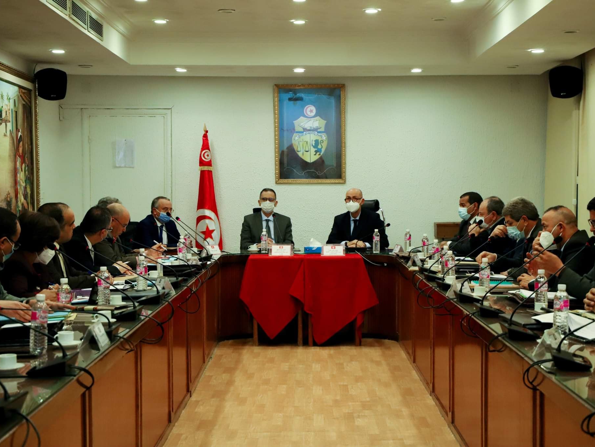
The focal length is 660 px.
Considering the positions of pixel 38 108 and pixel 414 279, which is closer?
pixel 414 279

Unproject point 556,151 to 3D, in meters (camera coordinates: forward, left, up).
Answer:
(7.30, -2.88, 0.80)

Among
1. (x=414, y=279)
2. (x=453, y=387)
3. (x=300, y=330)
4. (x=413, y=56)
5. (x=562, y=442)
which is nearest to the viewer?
(x=562, y=442)

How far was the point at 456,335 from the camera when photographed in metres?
3.29

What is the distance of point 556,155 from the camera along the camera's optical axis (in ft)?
24.0

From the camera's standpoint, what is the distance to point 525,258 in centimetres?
441

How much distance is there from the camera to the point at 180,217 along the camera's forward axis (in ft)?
25.4

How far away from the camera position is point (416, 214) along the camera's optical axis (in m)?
7.74

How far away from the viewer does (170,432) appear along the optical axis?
3.53 metres

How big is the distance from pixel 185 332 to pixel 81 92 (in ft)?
15.0

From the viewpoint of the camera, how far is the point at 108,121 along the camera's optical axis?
7.63 metres

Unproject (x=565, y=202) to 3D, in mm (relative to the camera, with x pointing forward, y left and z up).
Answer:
(7036, -2860, 222)

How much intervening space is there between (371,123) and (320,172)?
82 centimetres

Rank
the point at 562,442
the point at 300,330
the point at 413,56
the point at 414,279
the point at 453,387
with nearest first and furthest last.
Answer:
the point at 562,442
the point at 453,387
the point at 414,279
the point at 300,330
the point at 413,56

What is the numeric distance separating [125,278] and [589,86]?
4.86 meters

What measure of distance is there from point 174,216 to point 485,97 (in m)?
3.88

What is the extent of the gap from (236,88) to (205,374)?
156 inches

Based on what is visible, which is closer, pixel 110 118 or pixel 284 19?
pixel 284 19

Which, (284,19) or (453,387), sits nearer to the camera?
(453,387)

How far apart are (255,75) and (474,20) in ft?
8.14

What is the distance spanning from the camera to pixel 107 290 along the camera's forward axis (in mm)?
3223

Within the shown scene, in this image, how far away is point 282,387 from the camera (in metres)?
4.39

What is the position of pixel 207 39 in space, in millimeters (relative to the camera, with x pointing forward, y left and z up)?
(6924, 936, 1925)
